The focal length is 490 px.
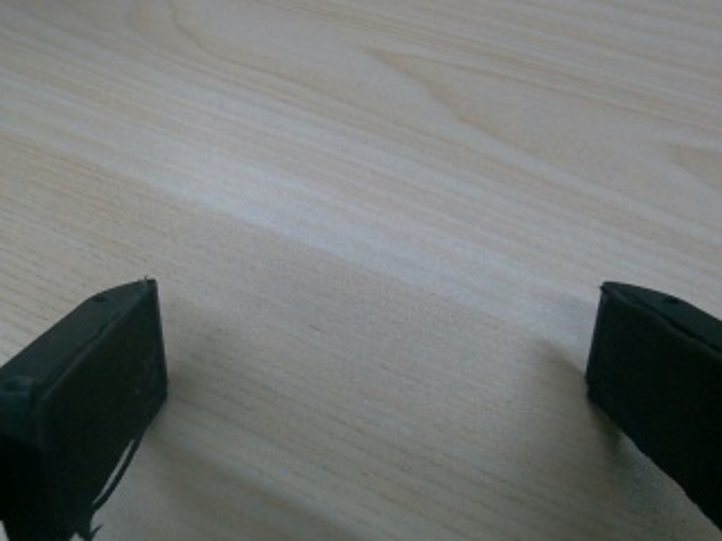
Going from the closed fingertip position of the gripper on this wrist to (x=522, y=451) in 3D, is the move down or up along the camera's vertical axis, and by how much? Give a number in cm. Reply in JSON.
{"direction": "down", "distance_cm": 2.6}

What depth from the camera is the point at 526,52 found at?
0.496 feet

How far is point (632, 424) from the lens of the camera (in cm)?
8.1

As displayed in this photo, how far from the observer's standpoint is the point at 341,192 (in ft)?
0.401

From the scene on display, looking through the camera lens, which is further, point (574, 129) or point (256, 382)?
point (574, 129)

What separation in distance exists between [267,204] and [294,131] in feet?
0.081

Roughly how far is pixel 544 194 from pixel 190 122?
0.312 ft

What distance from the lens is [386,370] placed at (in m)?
0.101

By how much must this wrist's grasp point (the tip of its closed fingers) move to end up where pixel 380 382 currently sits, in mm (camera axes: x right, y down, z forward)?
(2, 14, -13)

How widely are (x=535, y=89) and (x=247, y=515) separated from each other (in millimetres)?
132

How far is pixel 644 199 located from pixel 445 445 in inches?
3.20

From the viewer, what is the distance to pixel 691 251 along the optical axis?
120 mm

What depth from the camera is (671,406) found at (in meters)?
0.074

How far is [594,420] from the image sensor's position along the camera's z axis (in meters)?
0.099

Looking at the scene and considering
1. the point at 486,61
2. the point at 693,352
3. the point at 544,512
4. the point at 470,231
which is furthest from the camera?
the point at 486,61

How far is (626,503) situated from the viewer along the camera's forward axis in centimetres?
9.2

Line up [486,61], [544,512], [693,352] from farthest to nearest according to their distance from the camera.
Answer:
[486,61]
[544,512]
[693,352]

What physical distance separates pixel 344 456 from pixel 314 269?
0.041 meters

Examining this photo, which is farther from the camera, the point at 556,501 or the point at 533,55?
the point at 533,55

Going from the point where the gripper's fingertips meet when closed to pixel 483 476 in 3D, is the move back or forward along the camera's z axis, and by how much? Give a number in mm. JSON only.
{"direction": "back", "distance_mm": 20}

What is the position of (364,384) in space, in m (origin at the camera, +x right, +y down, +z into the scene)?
(0.001, 0.023, 0.099)

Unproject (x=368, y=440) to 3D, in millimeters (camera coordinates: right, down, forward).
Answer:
(1, 33, 94)

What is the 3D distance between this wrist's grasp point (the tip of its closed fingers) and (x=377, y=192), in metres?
0.030

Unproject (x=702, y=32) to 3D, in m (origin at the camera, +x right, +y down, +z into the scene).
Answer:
(0.107, -0.075, 0.160)

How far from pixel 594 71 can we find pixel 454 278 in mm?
85

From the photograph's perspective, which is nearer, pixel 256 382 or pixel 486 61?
pixel 256 382

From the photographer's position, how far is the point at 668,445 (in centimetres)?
7.4
